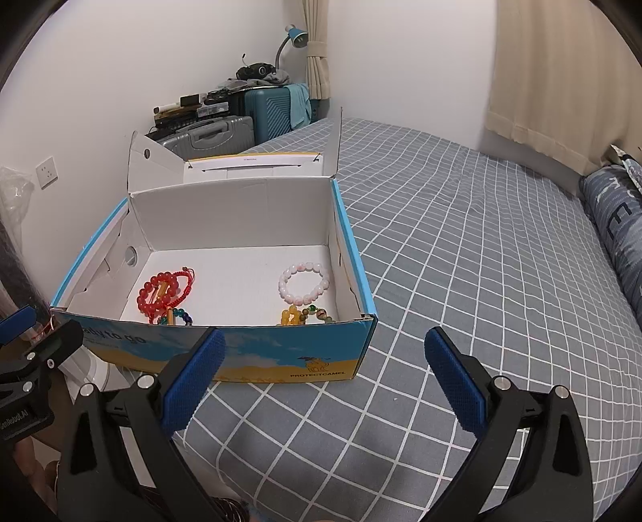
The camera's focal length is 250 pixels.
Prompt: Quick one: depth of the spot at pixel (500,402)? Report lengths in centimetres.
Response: 5.3 centimetres.

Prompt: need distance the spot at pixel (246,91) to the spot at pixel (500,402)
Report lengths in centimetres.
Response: 121.5 centimetres.

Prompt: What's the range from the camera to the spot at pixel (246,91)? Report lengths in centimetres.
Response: 86.9 centimetres.

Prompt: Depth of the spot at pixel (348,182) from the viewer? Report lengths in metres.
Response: 0.653 metres.

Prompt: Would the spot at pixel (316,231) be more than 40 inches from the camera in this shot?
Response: No.

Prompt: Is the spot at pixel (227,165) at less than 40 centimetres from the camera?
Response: No.

